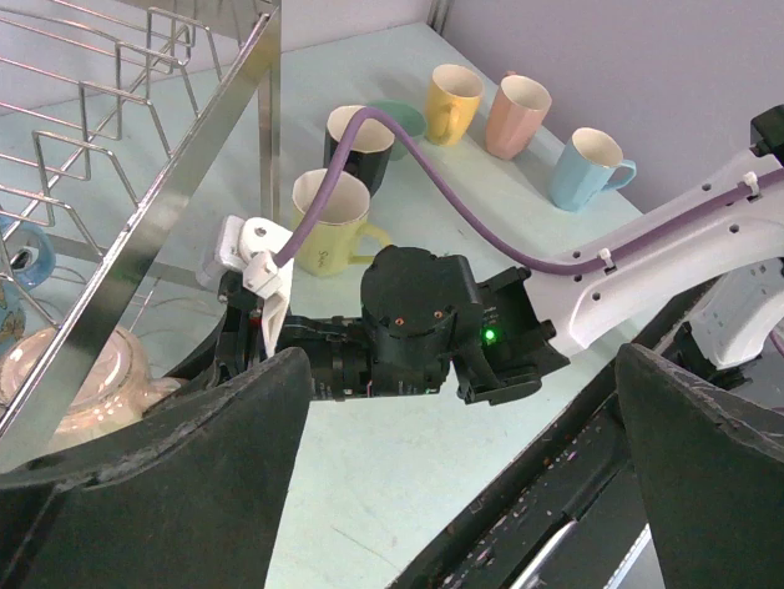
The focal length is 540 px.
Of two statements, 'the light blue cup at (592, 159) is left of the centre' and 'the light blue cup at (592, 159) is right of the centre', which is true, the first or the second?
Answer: The second.
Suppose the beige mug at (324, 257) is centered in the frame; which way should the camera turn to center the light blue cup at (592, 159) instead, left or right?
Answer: Right.
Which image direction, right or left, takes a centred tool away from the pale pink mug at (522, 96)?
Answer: Left.
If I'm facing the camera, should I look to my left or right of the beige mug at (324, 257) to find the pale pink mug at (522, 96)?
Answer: Left.
